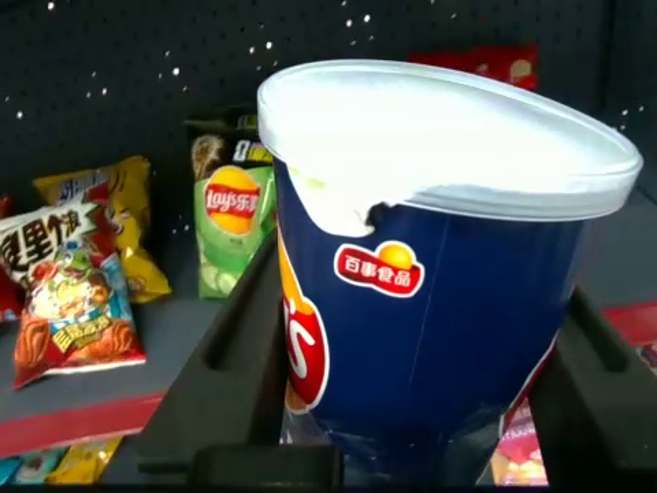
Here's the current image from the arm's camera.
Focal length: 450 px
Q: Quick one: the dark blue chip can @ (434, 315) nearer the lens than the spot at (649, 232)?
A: Yes
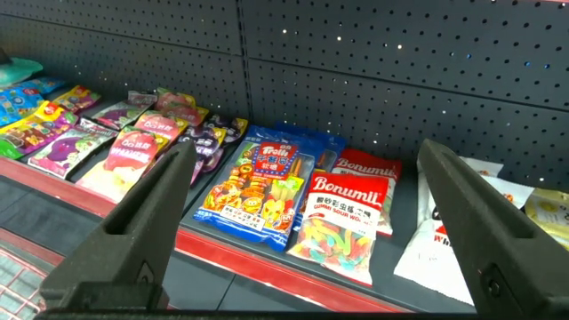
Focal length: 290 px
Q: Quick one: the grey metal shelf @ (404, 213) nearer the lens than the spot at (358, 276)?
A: No
